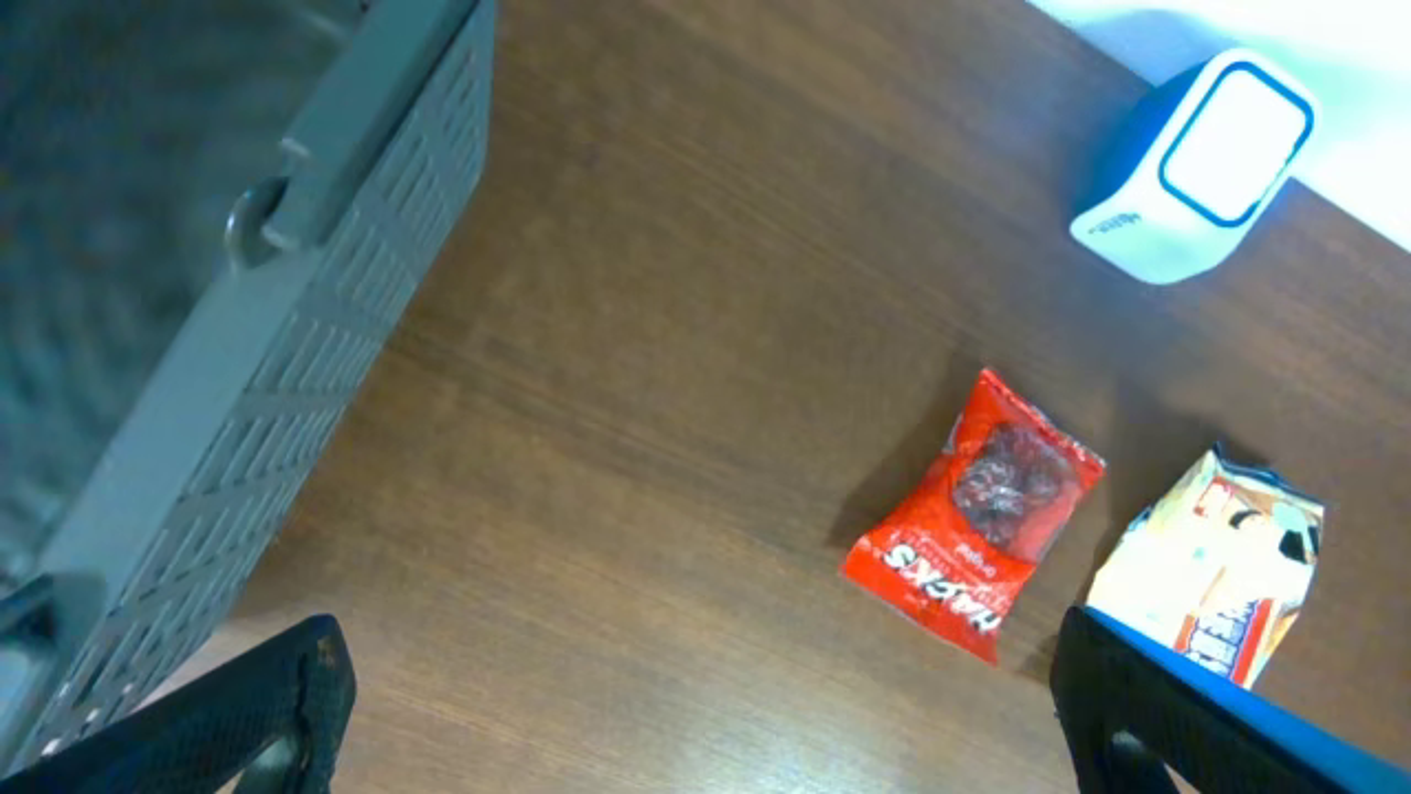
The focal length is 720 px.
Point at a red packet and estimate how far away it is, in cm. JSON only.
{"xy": [949, 559], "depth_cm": 44.7}
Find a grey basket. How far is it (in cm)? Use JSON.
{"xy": [128, 561], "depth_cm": 14.8}
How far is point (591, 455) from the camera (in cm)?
43.7
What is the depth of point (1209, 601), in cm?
48.0
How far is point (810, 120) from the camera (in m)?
0.47
